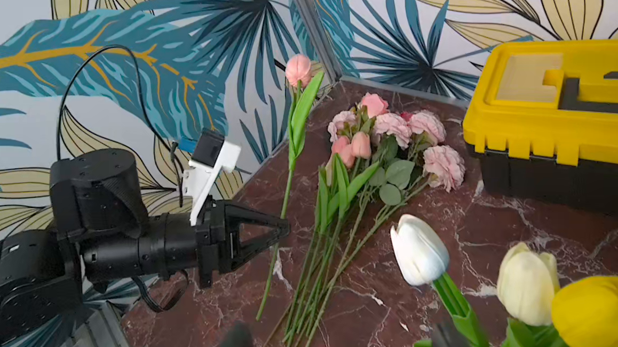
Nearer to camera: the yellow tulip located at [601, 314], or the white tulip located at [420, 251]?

the yellow tulip

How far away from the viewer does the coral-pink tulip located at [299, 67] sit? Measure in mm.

456 mm

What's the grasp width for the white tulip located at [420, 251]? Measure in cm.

3.3 cm

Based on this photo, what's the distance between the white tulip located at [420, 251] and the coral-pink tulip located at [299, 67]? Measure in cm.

28.3 cm

